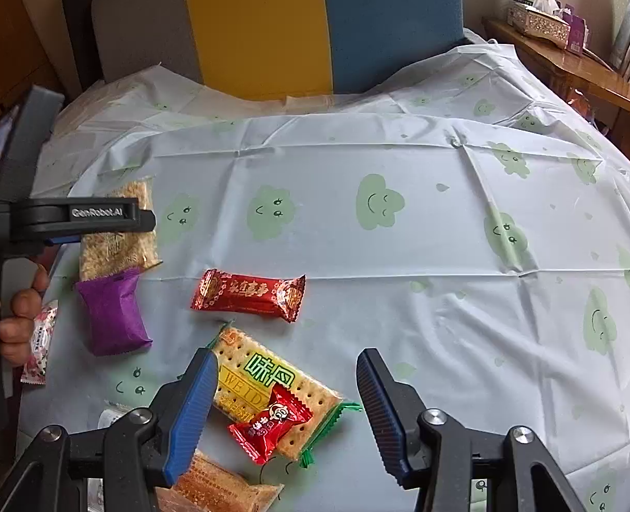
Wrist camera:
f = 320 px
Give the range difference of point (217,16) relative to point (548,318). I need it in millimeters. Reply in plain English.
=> The gap is 455 mm.
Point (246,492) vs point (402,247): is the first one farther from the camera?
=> no
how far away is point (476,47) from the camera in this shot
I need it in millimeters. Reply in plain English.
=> It's 586 mm away.
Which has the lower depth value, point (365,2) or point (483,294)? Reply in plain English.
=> Point (483,294) is closer to the camera.
